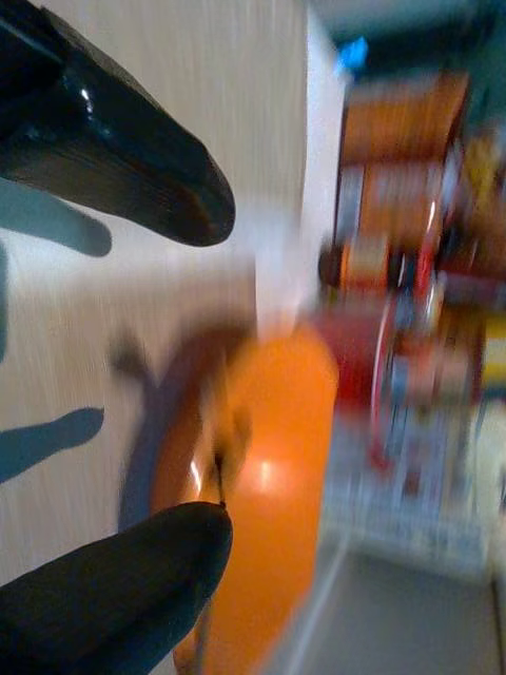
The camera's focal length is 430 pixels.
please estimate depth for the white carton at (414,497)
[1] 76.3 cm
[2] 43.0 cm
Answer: [2] 43.0 cm
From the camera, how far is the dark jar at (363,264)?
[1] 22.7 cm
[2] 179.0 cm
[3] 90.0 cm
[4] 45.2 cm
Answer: [4] 45.2 cm
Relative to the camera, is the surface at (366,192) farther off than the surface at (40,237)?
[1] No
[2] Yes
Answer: [2] Yes
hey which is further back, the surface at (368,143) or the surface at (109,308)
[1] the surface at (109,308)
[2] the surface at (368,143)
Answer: [2] the surface at (368,143)
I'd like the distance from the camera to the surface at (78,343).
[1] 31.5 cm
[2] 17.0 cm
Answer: [2] 17.0 cm
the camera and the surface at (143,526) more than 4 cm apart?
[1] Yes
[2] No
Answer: [1] Yes
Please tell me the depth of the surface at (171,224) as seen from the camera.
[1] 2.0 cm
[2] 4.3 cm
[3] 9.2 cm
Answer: [3] 9.2 cm
